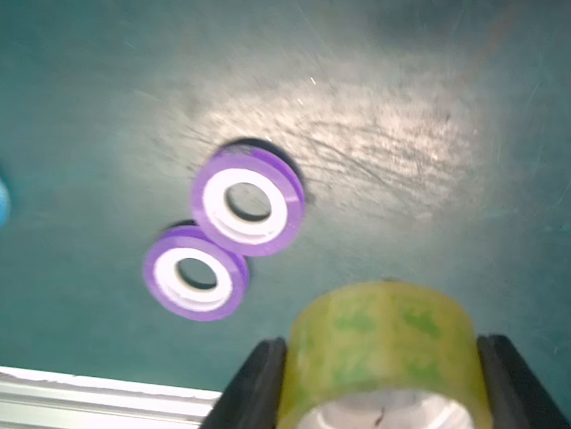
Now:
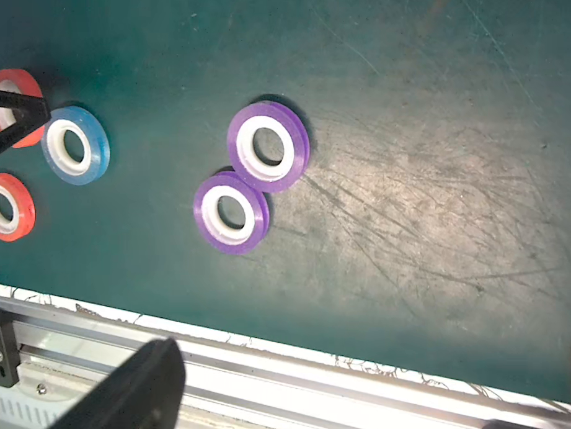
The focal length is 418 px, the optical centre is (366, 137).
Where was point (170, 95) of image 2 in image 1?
[96, 131]
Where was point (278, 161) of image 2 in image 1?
[263, 217]
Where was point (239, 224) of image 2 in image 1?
[209, 285]
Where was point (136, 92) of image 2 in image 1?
[41, 124]
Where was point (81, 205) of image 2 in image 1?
out of view
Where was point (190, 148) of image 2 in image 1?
[133, 198]
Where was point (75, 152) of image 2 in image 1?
out of view
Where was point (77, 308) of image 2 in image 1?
out of view
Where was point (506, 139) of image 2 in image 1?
[552, 201]
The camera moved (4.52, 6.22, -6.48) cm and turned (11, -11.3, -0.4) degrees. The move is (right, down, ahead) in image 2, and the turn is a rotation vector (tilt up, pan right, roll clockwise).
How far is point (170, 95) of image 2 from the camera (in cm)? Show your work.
Match in image 1: (96, 131)
Lens distortion: small
Without the rotation = (96, 131) rotated by (-11, 11.3, 0.4) degrees = (198, 207)
Disparity in y = 207 - 95 = 112 px
Pixels from centre = 207 - 137 = 70 px
Depth = (focal length × move down - pixels from centre × move ahead) / disparity = (418 × 6.22 - 70 × (-6.48)) / 112 = (2599.96 - (-453.6)) / 112 = 3053.56 / 112 = 27.3 cm
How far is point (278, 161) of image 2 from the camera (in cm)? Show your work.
Match in image 1: (263, 217)
Lens distortion: small, but non-square pixels can throw off triangulation
Depth ≈ 26.9 cm
